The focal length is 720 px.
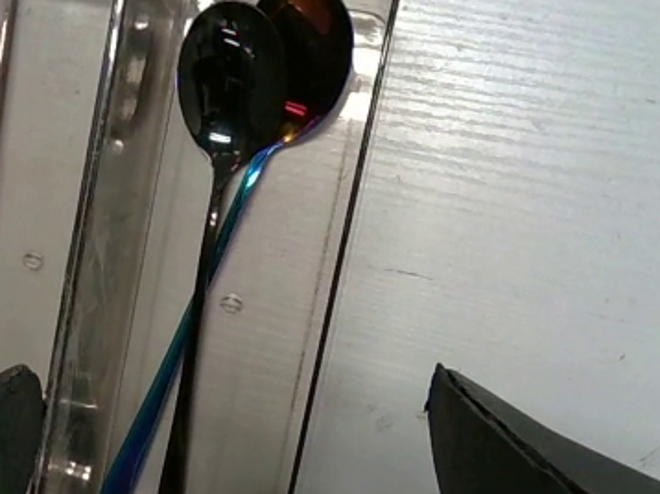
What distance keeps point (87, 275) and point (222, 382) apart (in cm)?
7.5

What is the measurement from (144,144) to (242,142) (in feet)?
0.13

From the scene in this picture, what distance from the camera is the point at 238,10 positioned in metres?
0.24

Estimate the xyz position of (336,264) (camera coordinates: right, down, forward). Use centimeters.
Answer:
(0.2, 0.7, 26.5)

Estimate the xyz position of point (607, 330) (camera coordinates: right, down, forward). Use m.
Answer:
(0.097, 0.030, 0.261)

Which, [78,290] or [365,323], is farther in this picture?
[365,323]

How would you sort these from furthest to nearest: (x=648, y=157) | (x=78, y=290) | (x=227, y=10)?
(x=648, y=157) > (x=227, y=10) > (x=78, y=290)

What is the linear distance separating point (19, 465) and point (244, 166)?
0.15m

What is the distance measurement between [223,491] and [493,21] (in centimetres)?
19.7

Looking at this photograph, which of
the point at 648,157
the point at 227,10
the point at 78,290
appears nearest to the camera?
the point at 78,290

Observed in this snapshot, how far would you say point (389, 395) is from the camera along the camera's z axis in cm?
26.5

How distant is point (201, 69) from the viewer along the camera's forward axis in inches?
9.35

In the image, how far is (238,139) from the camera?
24.6cm

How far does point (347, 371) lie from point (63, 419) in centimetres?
10.2

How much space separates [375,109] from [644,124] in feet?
0.30

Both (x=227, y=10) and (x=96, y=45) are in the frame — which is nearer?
(x=227, y=10)

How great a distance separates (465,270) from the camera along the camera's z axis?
10.36 inches

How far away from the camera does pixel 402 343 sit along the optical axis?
26.4 cm

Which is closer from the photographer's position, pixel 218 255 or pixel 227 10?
pixel 227 10

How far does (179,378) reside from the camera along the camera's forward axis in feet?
0.88

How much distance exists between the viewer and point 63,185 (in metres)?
0.27

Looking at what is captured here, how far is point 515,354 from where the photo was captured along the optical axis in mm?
262

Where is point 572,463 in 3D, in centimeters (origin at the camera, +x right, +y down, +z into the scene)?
(3.2, 2.8, 9.5)
